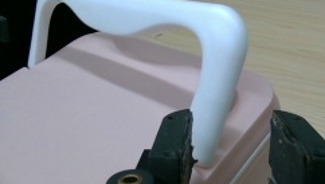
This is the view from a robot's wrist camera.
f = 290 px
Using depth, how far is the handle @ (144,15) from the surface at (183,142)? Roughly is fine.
~11cm

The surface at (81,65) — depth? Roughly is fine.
~25cm

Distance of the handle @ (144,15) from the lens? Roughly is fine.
~17cm

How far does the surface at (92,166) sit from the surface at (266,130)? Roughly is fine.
~10cm

